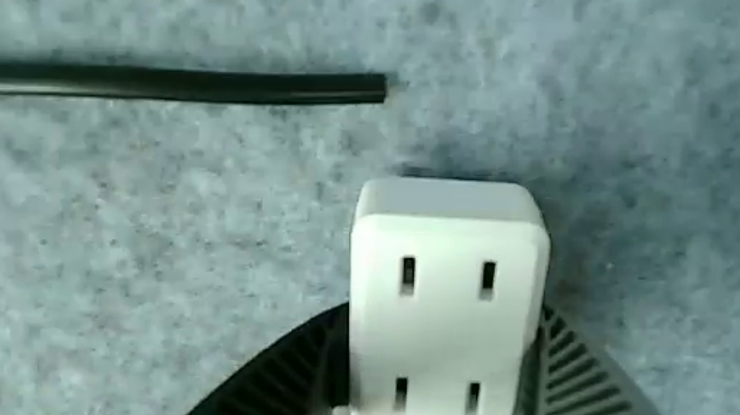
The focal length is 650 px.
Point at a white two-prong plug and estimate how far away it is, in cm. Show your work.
Location: (450, 254)
Edges: (351, 325), (534, 336)
Size in the image = √((534 − 351)² + (336 − 325)²) = 183 px
Actual size ≈ 3.1 cm
Depth = focal length × actual size ÷ size in the image = 650 × 3.1 ÷ 183 = 11.0 cm
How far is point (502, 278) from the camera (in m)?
0.10
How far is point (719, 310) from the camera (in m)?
0.14
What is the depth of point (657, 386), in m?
0.15
